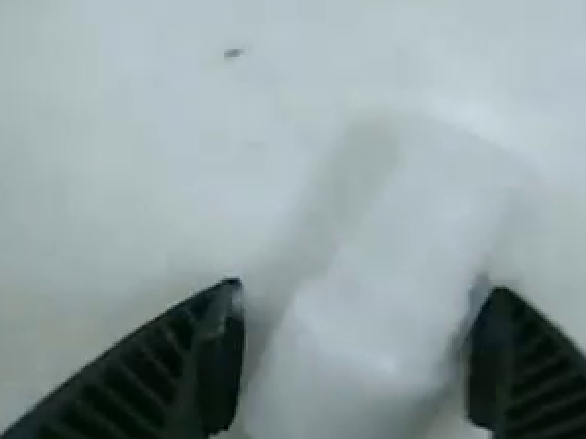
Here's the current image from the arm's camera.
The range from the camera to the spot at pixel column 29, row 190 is 0.139 metres.
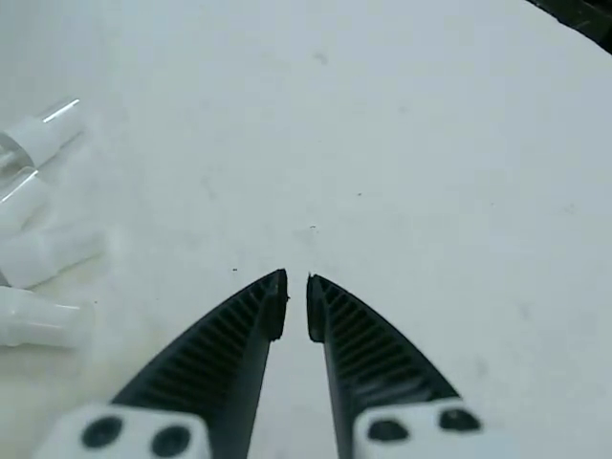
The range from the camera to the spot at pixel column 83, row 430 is 0.071 metres.
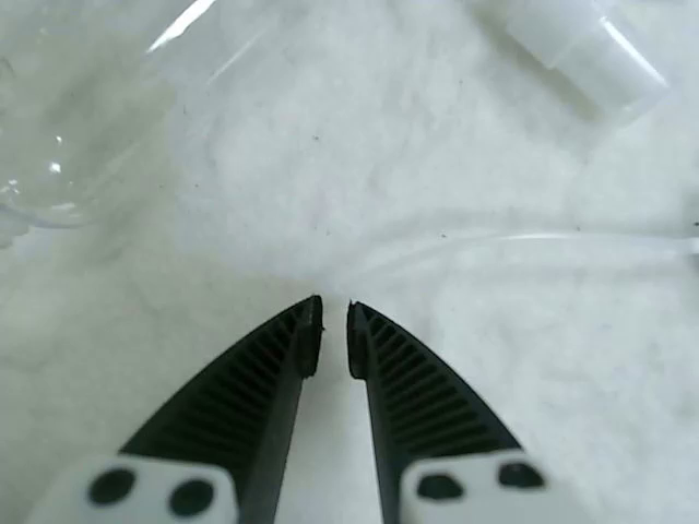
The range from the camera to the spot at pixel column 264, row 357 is 0.111 metres.
